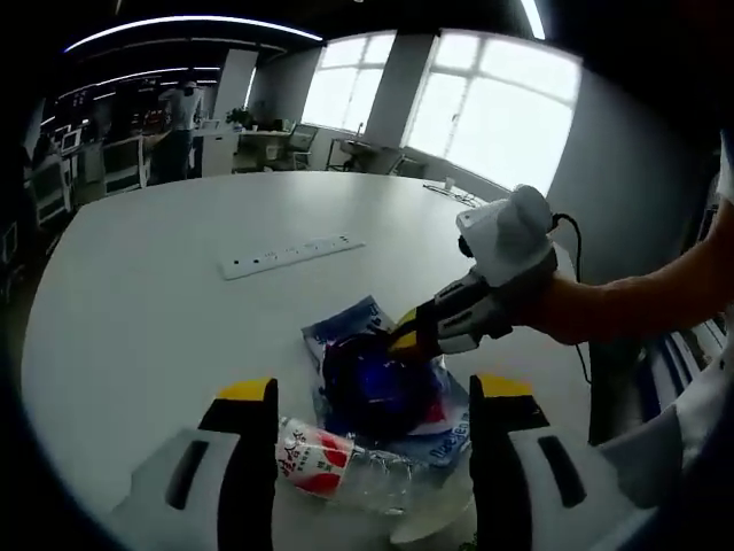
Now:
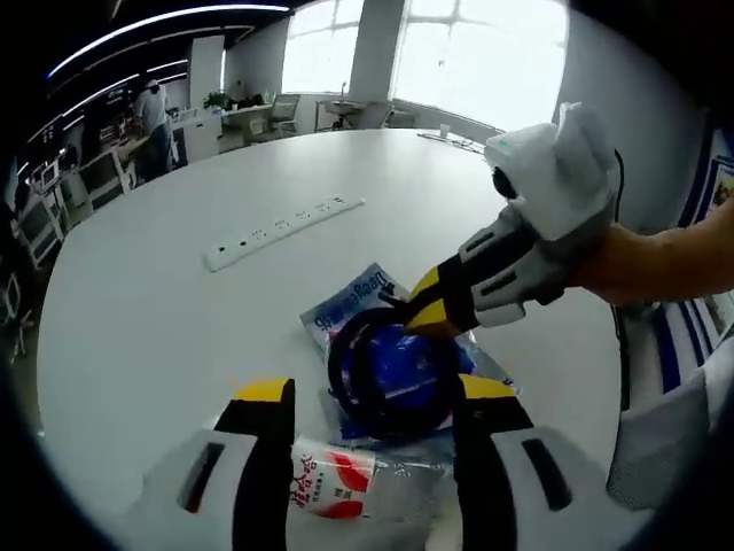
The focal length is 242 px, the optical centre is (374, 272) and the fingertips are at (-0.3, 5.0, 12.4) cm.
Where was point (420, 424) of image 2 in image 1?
[394, 428]
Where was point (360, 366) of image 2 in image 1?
[347, 377]
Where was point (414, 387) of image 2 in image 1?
[392, 397]
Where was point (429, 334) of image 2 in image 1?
[404, 357]
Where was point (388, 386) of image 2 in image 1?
[371, 394]
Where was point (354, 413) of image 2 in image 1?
[339, 412]
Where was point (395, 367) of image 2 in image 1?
[377, 380]
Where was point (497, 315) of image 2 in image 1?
[454, 343]
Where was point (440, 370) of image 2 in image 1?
[414, 386]
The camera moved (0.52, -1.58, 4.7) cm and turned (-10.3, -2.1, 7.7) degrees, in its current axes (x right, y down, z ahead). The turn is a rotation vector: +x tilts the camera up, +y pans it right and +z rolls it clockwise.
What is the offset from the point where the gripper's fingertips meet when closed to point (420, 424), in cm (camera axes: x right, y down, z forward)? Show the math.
In image 1: (394, 428)
Lens distortion: significant, but it mostly cancels in the depth
Without the rotation = (394, 428) rotated by (10.3, 2.1, -7.7) degrees = (417, 369)
Disparity in y = 369 - 424 = -55 px
Pixels from centre = 369 - 272 = 97 px
Depth = (focal length * move down - pixels from centre * move ahead) / disparity = (242 * (-1.58) - 97 * 4.7) / (-55) = (-382.36 - 455.9) / (-55) = -838.26 / (-55) = 15.2 cm
Right of the camera ~ 3.4 cm
Down from the camera ~ 11.2 cm
Offset = (right, down, depth) - fingertips = (3.4, 11.2, 15.2) - (-0.3, 5.0, 12.4) = (3.7, 6.2, 2.8) cm
Would the fingertips close on that exact spot? no
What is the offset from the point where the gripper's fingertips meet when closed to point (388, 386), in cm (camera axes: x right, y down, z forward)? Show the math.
In image 1: (371, 394)
Lens distortion: small
Without the rotation = (371, 394) rotated by (10.3, 2.1, -7.7) degrees = (392, 342)
Disparity in y = 342 - 386 = -44 px
Pixels from centre = 342 - 272 = 70 px
Depth = (focal length * move down - pixels from centre * move ahead) / disparity = (242 * (-1.58) - 70 * 4.7) / (-44) = (-382.36 - 329) / (-44) = -711.36 / (-44) = 16.2 cm
Right of the camera ~ 1.0 cm
Down from the camera ~ 8.2 cm
Offset = (right, down, depth) - fingertips = (1.0, 8.2, 16.2) - (-0.3, 5.0, 12.4) = (1.3, 3.2, 3.8) cm
Would the fingertips close on that exact spot? no
